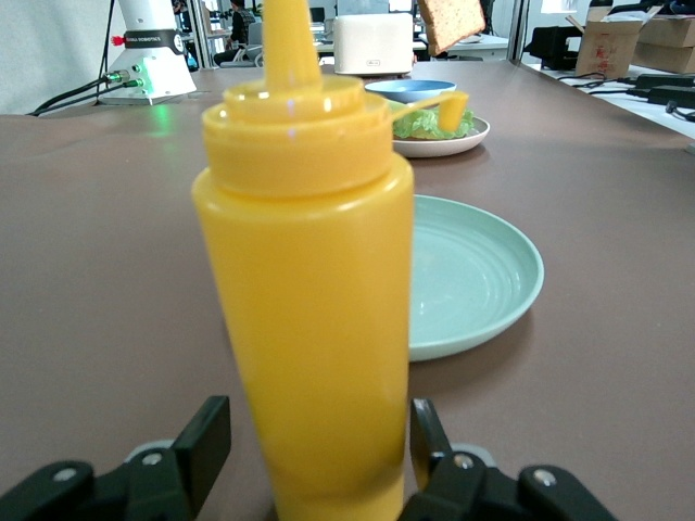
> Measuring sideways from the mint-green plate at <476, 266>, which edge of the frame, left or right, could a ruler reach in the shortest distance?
right
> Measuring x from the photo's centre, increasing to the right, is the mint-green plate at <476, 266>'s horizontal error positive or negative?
positive
